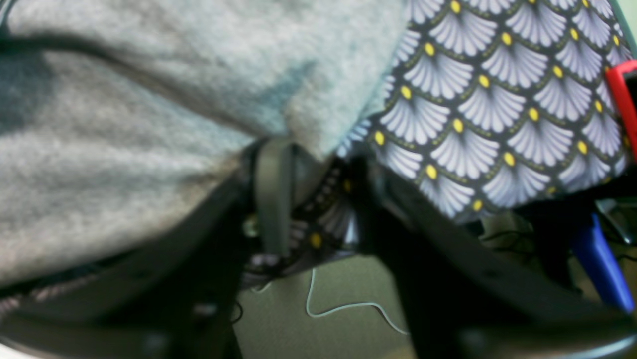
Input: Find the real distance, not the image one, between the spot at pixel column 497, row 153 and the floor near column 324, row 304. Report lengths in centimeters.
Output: 76 centimeters
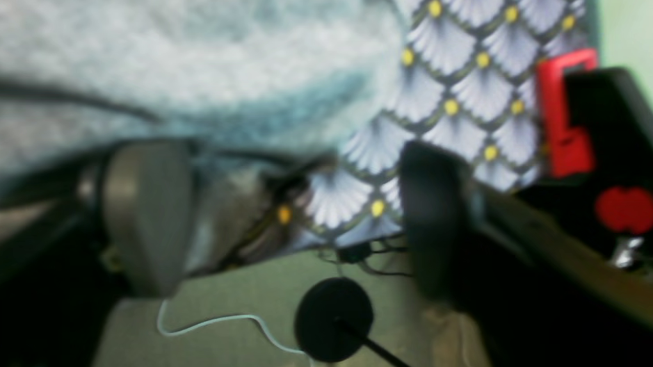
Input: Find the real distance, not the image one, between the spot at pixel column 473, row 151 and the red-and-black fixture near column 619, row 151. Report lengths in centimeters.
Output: 6 centimeters
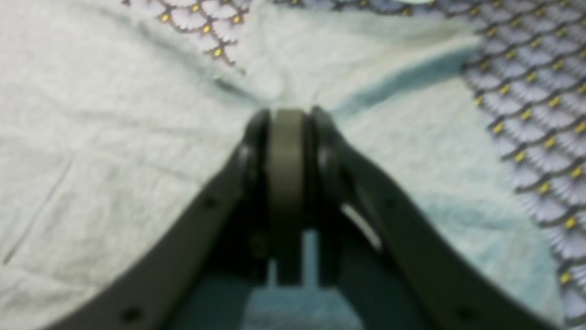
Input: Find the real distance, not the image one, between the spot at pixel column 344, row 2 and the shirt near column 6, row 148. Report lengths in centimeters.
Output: 29 centimeters
